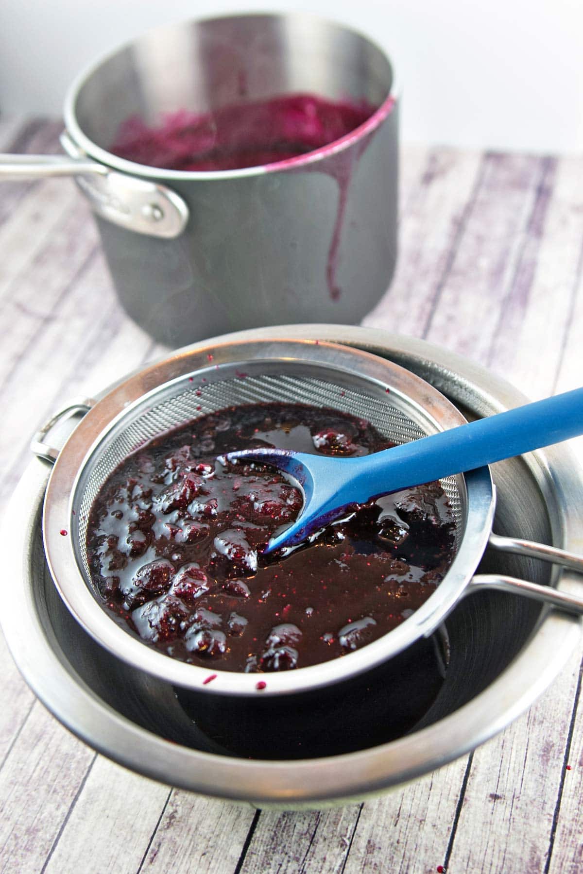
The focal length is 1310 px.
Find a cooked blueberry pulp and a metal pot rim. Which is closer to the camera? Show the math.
Cooked blueberry pulp: pixel (226, 529), depth ~ 53.9 cm
Metal pot rim: pixel (223, 175), depth ~ 69.8 cm
Compare the depths: 53.9 < 69.8
Closer to the camera: cooked blueberry pulp
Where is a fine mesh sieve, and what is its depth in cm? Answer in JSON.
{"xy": [229, 390], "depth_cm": 60.1}
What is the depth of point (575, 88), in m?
0.93
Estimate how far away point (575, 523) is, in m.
0.53
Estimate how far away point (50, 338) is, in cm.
86.0
